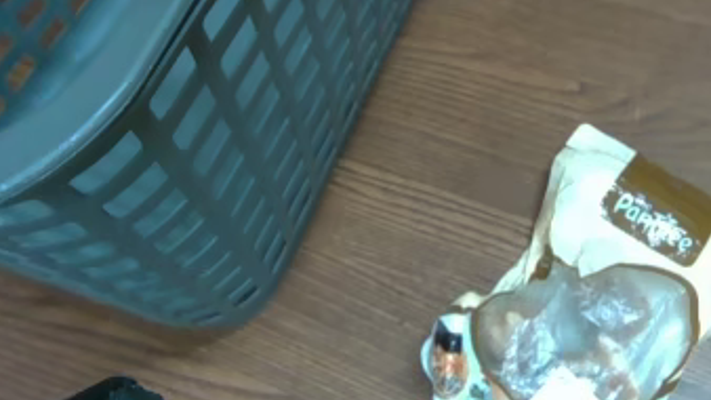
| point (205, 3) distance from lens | 245mm |
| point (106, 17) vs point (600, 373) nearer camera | point (600, 373) |
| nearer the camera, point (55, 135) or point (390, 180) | point (55, 135) |
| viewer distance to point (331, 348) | 444mm |
